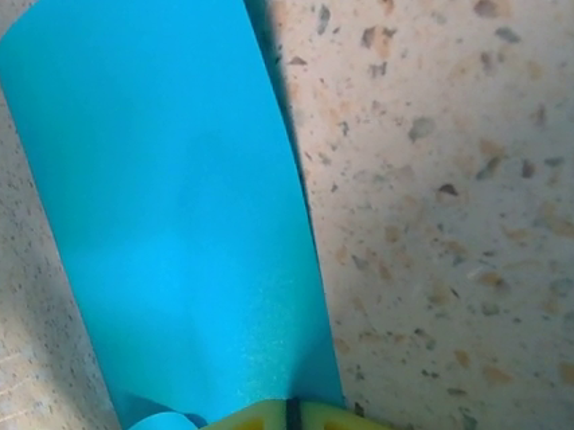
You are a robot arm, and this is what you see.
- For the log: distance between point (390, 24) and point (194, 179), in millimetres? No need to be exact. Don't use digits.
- forty-eight millimetres
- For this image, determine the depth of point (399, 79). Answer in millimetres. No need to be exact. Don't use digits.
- sixty-five millimetres
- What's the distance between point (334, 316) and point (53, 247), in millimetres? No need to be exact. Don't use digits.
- one hundred nineteen millimetres
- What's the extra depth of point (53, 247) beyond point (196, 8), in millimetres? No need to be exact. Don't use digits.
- eighty-one millimetres
